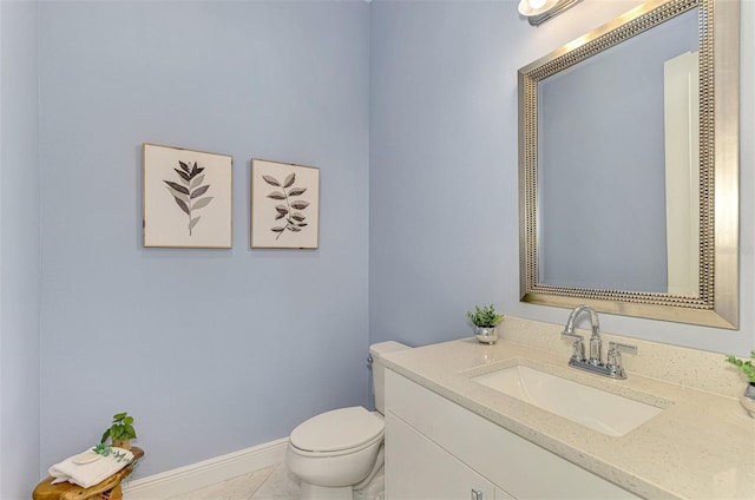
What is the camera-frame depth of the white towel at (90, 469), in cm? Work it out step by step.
Opposite edges: (54, 483), (130, 450)
Real size parallel to the image plane ~ 31.8 cm
Apparent size = sqrt((130 - 54)**2 + (483 - 450)**2) = 83 px
Focal length ~ 350 px
Distance = focal length * real size / apparent size = 350 * 31.8 / 83 = 134.1 cm
